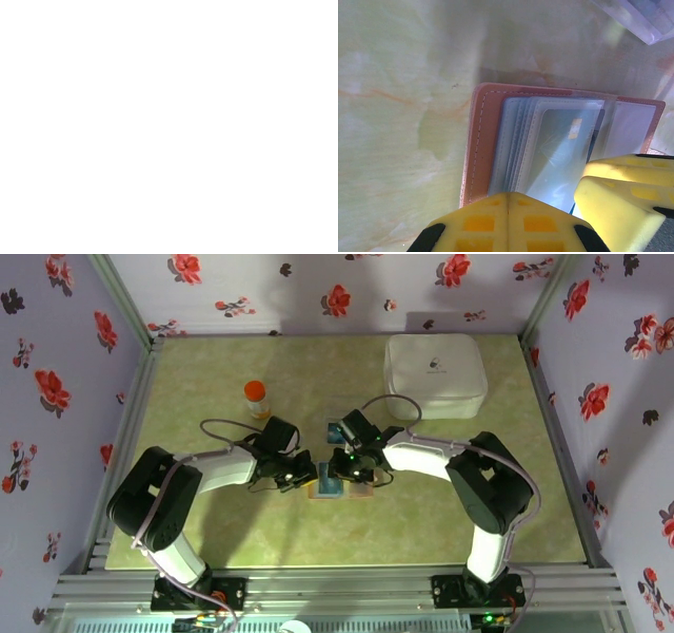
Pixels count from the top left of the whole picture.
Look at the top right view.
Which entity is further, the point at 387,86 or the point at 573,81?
the point at 573,81

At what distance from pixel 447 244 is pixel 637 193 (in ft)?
0.267

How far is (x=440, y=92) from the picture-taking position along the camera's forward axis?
72mm

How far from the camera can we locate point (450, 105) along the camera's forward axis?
0.076 meters

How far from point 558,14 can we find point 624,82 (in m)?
0.085

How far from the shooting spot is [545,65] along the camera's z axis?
9.7cm

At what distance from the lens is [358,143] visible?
6.2 centimetres

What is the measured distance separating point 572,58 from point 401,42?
81 mm

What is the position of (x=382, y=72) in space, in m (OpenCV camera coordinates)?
(-0.036, -0.016, 0.060)

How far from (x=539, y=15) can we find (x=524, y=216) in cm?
7.9

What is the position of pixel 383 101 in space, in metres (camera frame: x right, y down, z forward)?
(-0.037, -0.007, 0.063)

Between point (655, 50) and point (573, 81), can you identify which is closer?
point (573, 81)

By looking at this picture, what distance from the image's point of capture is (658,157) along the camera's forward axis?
0.126 meters

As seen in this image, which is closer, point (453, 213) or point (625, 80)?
point (453, 213)

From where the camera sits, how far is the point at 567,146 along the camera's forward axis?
10.4 centimetres

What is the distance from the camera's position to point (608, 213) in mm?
89

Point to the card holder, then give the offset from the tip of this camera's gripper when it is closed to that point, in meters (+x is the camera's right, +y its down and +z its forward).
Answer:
(478, 142), offset (-0.012, -0.024, -0.015)

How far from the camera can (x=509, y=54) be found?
8.3 centimetres
